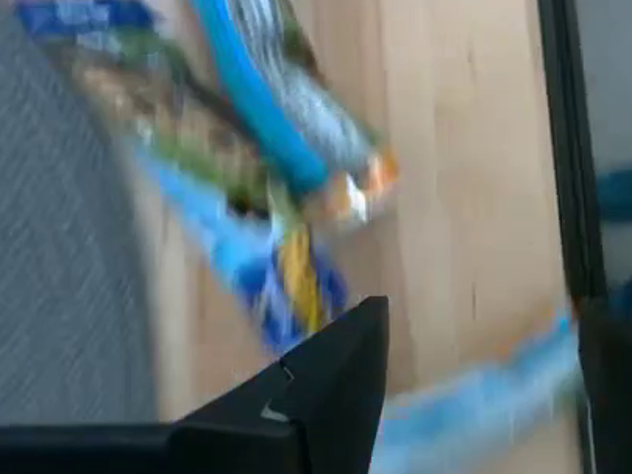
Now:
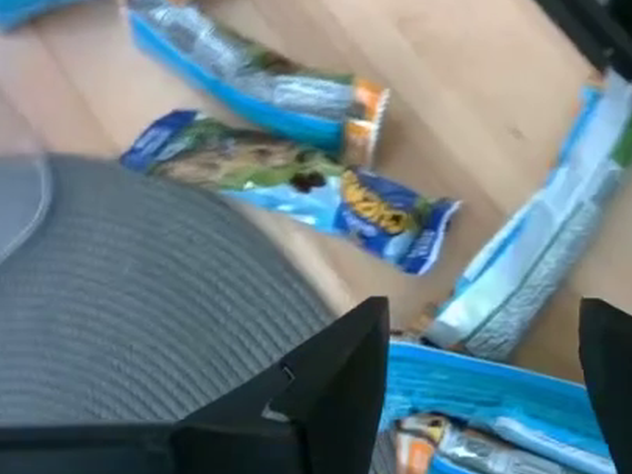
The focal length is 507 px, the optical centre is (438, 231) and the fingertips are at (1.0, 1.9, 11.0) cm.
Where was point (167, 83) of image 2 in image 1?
out of view
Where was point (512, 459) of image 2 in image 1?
out of view
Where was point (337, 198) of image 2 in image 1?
[269, 247]
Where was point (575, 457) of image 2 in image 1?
out of view
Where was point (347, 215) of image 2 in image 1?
[269, 279]
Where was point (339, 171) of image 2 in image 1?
[293, 219]
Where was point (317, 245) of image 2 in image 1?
[194, 279]
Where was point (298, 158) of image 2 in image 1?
[259, 175]
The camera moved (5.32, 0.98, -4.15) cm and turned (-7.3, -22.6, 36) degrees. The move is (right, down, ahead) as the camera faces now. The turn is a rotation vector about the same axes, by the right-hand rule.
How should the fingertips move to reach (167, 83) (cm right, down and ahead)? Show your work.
In image 1: out of view, so can't triangulate
Estimated depth: about 22.6 cm
Right of the camera: about -12.2 cm
Down from the camera: about -6.7 cm
Offset = (right, down, depth) - fingertips = (-12.2, -6.7, 22.6) - (1.0, 1.9, 11.0) = (-13.2, -8.6, 11.6) cm
Would the fingertips close on that exact spot? no
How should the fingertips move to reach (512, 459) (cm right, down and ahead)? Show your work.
In image 1: out of view, so can't triangulate
Estimated depth: about 17.3 cm
Right of the camera = (x - centre x) * depth / focal length = (512 - 438) * 17.3 / 507 = 2.5 cm
Down from the camera = (y - centre y) * depth / focal length = (459 - 231) * 17.3 / 507 = 7.8 cm
Offset = (right, down, depth) - fingertips = (2.5, 7.8, 17.3) - (1.0, 1.9, 11.0) = (1.5, 5.9, 6.3) cm
Would the fingertips close on that exact spot? no
